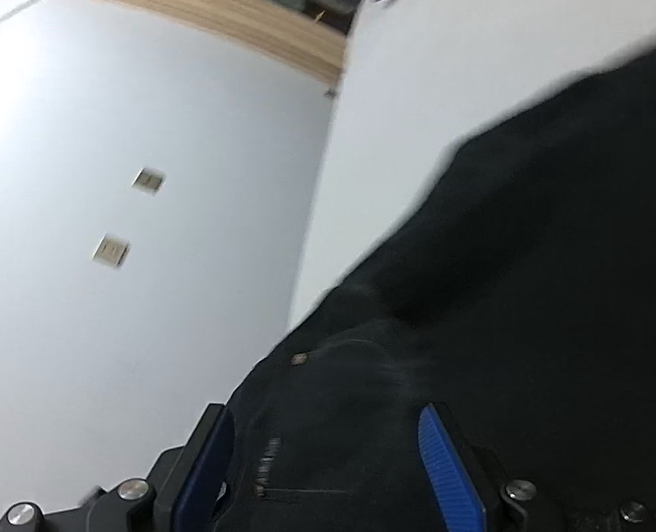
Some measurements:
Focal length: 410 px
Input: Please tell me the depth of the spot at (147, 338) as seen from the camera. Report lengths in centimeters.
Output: 129.7 cm
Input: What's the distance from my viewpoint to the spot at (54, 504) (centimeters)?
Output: 88.9 cm
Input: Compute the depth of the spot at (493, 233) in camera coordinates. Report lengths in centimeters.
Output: 18.4 cm
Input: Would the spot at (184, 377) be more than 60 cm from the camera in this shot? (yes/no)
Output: yes
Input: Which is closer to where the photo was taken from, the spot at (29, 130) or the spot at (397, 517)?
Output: the spot at (397, 517)
